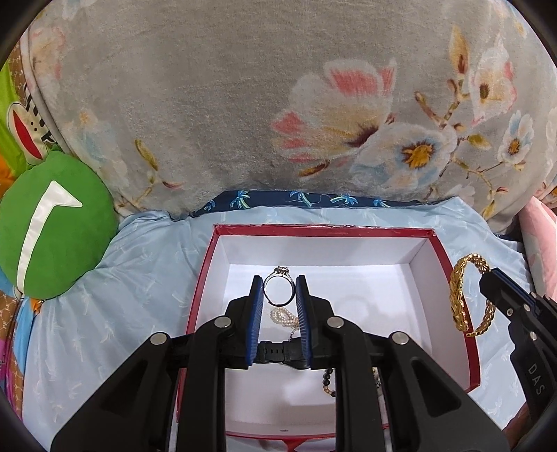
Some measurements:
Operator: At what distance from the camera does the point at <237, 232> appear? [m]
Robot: 0.285 m
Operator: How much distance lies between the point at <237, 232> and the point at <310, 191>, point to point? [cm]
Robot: 17.5 cm
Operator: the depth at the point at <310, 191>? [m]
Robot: 0.395 m
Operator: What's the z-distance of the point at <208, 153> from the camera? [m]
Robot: 0.321 m
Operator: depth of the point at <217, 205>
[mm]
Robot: 386 mm
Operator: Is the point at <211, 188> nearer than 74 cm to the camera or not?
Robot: yes
